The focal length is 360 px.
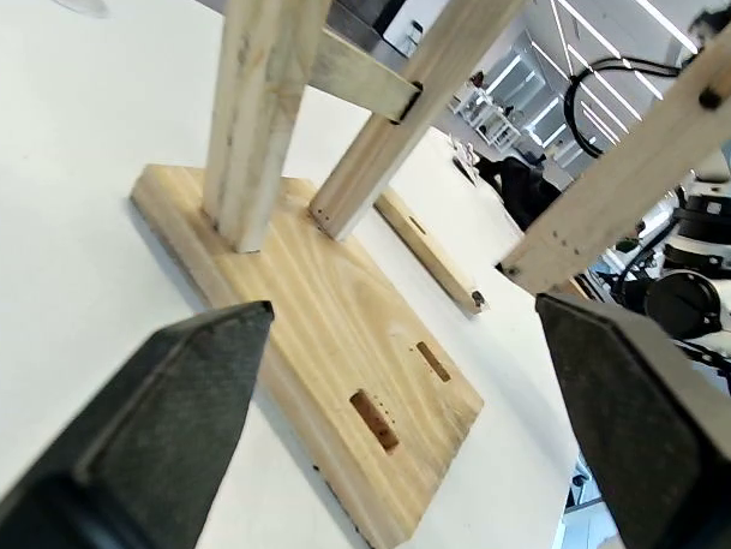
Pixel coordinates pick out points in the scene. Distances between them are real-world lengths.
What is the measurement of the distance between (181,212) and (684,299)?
41.8 cm

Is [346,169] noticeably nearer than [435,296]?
Yes

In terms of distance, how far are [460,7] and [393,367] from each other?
214 millimetres

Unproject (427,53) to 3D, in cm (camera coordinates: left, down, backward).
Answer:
(-3.8, -13.4, -22.7)

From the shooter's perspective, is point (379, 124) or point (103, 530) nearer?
point (103, 530)

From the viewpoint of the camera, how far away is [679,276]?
32.7 centimetres

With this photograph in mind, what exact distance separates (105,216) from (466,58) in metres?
0.221

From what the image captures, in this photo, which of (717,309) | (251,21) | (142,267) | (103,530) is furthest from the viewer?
(717,309)

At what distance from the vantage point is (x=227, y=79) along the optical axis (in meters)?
0.161

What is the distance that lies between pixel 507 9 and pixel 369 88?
0.090 metres

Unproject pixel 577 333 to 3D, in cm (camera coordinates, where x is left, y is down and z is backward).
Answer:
(-4.6, 1.3, -7.5)

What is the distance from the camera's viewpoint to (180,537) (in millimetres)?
61

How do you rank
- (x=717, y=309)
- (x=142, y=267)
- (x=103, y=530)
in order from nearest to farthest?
1. (x=103, y=530)
2. (x=142, y=267)
3. (x=717, y=309)

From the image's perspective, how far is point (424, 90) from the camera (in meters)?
0.233

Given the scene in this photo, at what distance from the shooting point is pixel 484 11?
0.685 feet

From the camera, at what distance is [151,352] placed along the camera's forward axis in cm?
6.3

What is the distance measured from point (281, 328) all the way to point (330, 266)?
7.9 cm

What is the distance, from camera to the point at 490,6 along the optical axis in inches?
8.15

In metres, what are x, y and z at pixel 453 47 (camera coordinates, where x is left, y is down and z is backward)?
(-0.052, -0.134, -0.220)

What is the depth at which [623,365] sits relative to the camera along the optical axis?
0.060 m

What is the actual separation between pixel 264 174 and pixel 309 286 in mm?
71

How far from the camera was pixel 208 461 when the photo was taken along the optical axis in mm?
70

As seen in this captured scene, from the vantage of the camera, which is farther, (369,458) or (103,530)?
(369,458)
